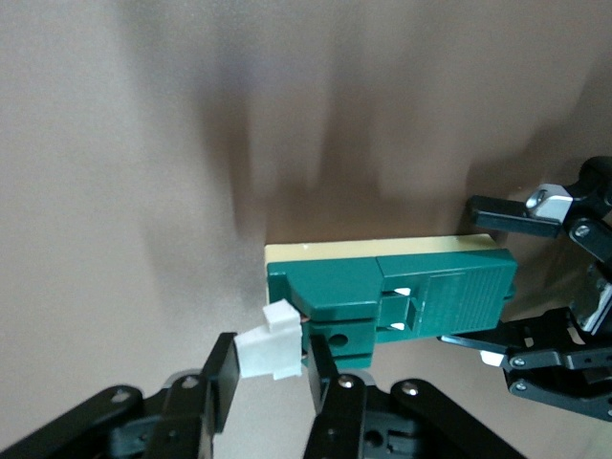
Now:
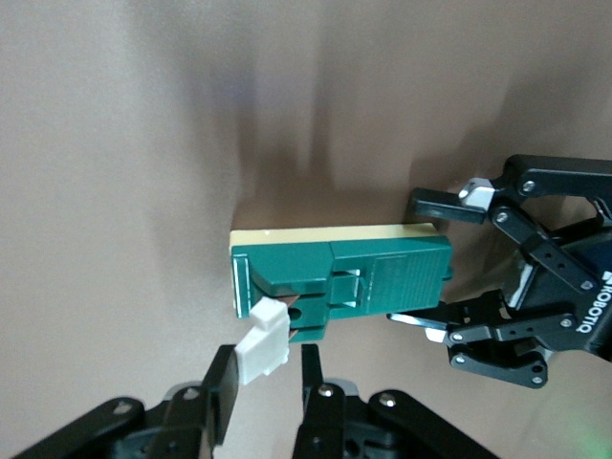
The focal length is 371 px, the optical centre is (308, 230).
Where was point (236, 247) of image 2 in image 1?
[272, 264]
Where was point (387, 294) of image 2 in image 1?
[441, 315]
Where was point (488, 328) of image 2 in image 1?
[556, 354]
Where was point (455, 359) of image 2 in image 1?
[515, 385]
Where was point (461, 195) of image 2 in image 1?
[529, 204]
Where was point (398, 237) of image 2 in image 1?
[453, 251]
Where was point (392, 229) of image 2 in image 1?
[446, 242]
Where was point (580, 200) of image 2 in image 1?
out of view
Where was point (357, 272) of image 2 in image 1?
[406, 290]
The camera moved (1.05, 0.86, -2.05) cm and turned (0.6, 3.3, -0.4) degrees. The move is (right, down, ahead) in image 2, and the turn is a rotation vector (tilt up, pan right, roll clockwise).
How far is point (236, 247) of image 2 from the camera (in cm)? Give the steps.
Same point in image 1: (272, 264)
Lens distortion: small
With the camera's turn undone = (272, 264) rotated by (-0.6, -3.3, 0.4) degrees = (250, 268)
Disparity in y = 268 − 247 = 21 px
Pixels from centre = 268 − 230 = 38 px
Depth = (focal length × move down − pixels from centre × move ahead) / disparity = (371 × 0.86 − 38 × (-2.05)) / 21 = (319.06 − (-77.9)) / 21 = 396.96 / 21 = 18.9 cm
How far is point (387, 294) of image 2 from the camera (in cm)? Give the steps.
Same point in image 1: (441, 315)
Lens distortion: small
With the camera's turn undone = (441, 315) rotated by (-0.6, -3.3, 0.4) degrees = (417, 318)
Disparity in x = 417 − 387 = 30 px
Pixels from centre = 417 − 308 = 109 px
Depth = (focal length × move right − pixels from centre × move ahead) / disparity = (371 × 1.05 − 109 × (-2.05)) / 30 = (389.55 − (-223.45)) / 30 = 613 / 30 = 20.4 cm
